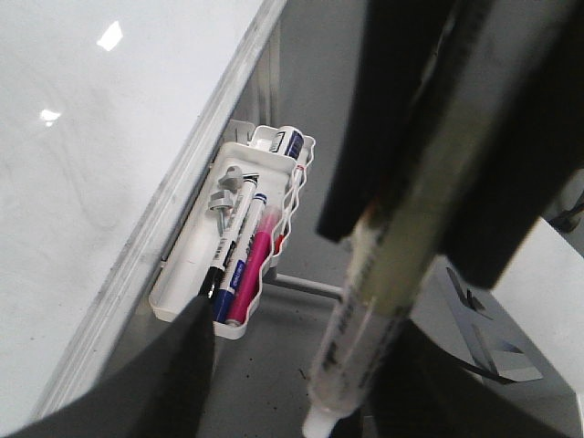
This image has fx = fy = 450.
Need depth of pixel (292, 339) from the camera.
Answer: Roughly 43.4 inches.
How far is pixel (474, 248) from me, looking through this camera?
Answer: Roughly 2.8 inches.
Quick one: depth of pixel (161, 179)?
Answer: Roughly 10.6 inches.
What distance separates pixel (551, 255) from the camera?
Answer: Roughly 15.0 inches.
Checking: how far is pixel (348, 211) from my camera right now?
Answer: Roughly 3.0 inches.
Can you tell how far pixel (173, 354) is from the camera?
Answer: Roughly 3.3 inches.
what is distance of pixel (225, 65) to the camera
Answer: Roughly 13.3 inches.
